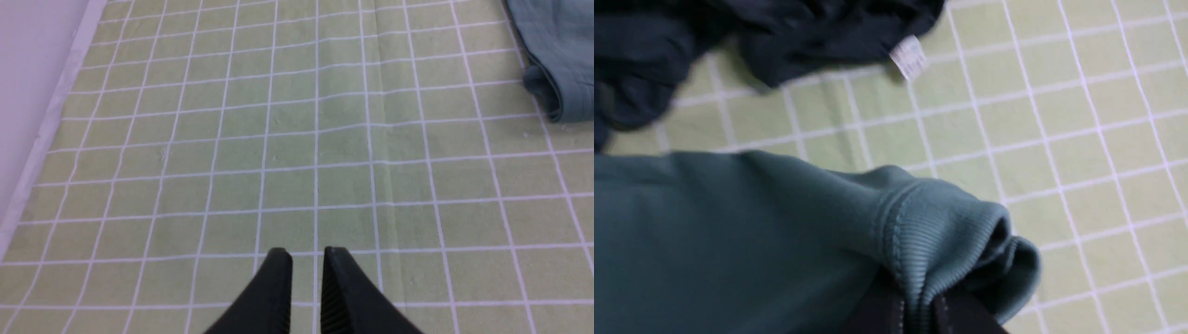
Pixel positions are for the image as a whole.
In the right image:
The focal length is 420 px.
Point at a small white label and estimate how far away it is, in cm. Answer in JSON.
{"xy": [909, 57], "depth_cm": 31.1}
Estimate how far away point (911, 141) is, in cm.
31.2
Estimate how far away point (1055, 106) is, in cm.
32.8
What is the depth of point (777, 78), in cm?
29.3
